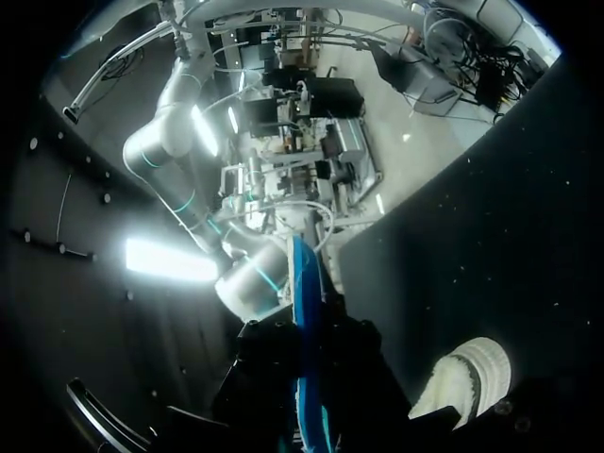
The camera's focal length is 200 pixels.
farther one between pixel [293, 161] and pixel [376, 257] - Pixel [293, 161]
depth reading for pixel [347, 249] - 0.57 meters
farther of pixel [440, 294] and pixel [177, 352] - Pixel [177, 352]
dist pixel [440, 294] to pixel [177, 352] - 3.94 meters
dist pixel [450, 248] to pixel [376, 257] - 0.21 meters
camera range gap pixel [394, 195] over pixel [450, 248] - 1.34 meters
